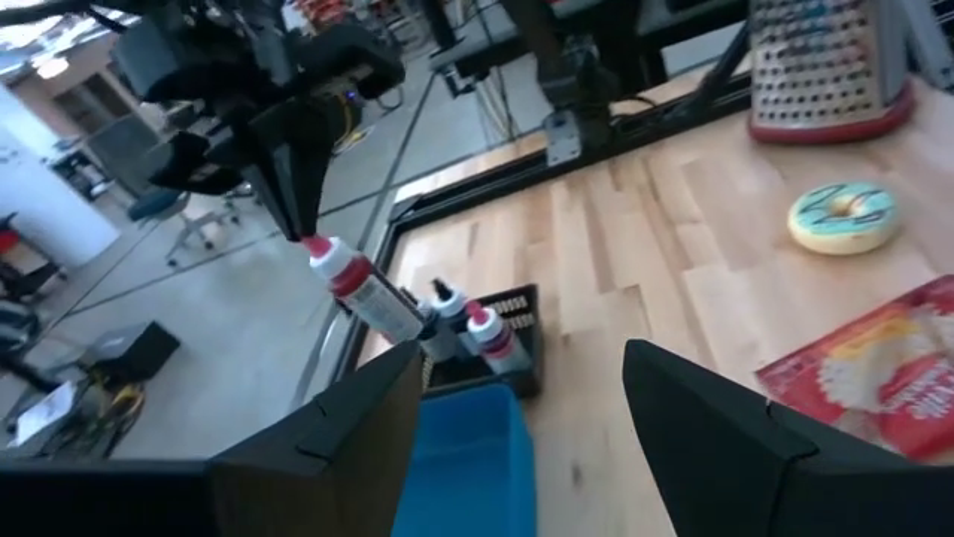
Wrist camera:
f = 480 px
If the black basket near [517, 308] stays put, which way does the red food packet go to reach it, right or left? Left.
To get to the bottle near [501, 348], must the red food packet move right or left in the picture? Left.
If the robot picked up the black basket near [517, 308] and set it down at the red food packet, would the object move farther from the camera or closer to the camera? Closer.
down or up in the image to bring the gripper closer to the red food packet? Down.
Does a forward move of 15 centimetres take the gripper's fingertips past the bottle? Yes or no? No.
